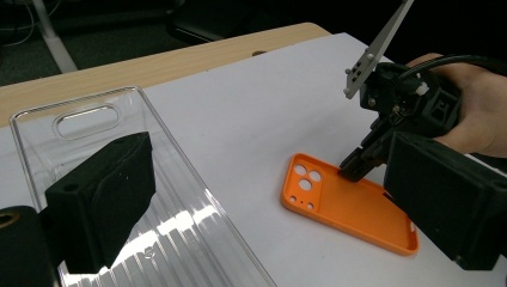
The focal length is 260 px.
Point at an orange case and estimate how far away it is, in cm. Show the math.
Location: (346, 205)
Opposite edges: (286, 177), (415, 230)
Apparent span = √((415 - 286)² + (230 - 177)²) = 139 px
Actual span ≈ 15.4 cm
Distance from the camera = focal length × actual span / apparent span = 260 × 15.4 / 139 = 28.8 cm
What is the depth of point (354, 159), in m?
0.290
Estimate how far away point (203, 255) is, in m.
0.228
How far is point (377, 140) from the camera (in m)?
0.260
